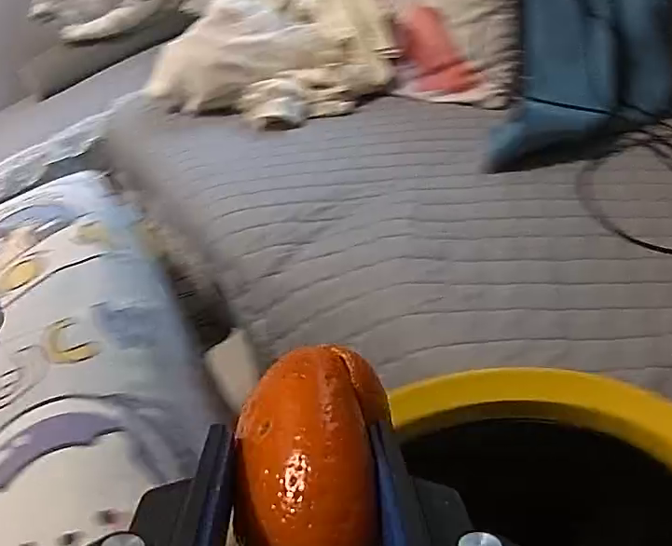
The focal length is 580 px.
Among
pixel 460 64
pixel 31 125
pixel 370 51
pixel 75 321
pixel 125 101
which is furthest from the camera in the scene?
pixel 31 125

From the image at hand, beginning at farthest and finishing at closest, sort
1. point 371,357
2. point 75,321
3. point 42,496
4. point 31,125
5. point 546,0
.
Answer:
point 31,125 → point 546,0 → point 371,357 → point 75,321 → point 42,496

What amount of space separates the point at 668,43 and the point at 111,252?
746 mm

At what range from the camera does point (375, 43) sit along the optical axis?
3.020 ft

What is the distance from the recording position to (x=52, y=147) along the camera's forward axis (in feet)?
4.453

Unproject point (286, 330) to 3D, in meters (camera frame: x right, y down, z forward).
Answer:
(-0.054, 0.062, 0.621)

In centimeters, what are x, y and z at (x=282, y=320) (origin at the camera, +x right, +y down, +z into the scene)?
(-5.8, 5.2, 62.2)

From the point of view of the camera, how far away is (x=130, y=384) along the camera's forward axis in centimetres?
36.9

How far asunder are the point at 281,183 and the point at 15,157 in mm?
997

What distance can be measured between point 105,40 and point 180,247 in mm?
1475

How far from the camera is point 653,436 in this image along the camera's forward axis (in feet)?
0.818

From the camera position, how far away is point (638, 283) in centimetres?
45.9

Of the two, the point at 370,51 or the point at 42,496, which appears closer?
the point at 42,496

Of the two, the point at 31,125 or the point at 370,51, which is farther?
the point at 31,125

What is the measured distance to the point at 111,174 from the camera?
142.0 centimetres

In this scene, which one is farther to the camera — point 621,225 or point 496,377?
point 621,225

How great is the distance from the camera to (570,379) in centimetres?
28.1

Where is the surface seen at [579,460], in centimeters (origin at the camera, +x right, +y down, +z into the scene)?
(13.1, 9.8, 27.4)

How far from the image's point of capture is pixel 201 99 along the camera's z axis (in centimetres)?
104.0

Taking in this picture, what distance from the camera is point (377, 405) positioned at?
12.7cm

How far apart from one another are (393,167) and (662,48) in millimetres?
414

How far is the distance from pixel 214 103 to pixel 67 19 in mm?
1310

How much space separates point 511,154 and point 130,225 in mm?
464
